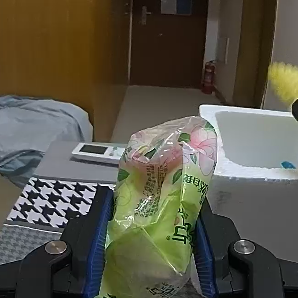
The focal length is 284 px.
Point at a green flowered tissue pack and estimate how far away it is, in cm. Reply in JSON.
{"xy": [159, 204], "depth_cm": 9.5}
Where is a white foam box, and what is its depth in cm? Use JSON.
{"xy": [288, 191], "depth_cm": 19.5}
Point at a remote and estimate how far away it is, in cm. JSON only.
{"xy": [98, 152], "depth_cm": 53.3}
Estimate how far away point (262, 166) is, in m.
0.36
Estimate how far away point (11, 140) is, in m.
1.09
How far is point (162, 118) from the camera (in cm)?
288.4
